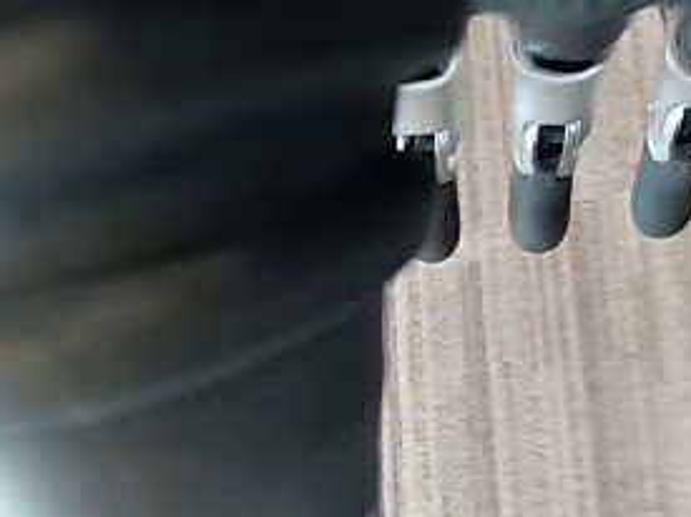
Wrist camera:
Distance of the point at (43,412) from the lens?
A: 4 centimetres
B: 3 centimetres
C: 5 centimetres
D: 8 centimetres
C
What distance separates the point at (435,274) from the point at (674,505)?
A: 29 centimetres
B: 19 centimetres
A
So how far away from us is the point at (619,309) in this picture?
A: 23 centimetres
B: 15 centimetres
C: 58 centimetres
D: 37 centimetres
C
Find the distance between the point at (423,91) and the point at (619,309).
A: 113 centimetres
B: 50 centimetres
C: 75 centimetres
B
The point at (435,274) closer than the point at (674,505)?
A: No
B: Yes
A
